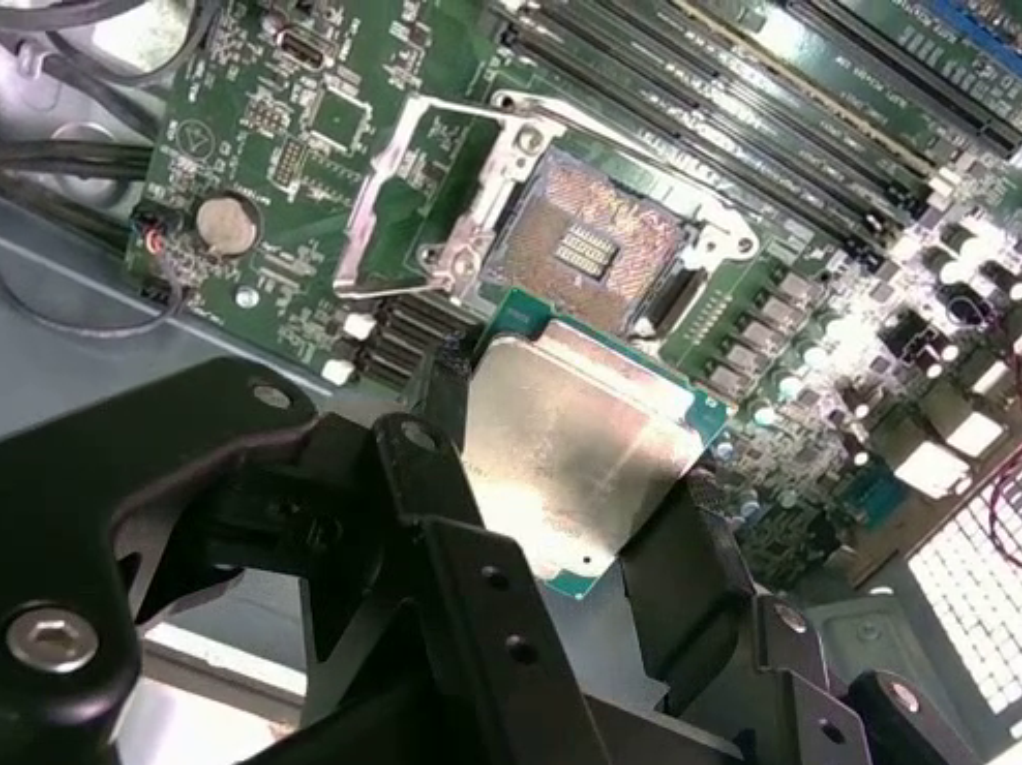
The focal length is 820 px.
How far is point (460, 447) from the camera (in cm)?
12.8
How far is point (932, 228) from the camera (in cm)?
26.1
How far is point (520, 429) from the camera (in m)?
0.146
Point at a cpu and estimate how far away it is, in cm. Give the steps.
Position in the image: (582, 443)
Opposite edges: (467, 396), (656, 504)
Span in pixels = sqrt((656 - 467)^2 + (504 - 396)^2) = 218 px
Actual span: about 4.0 cm
Depth = focal length * actual span / span in pixels = 820 * 4.0 / 218 = 15.0 cm
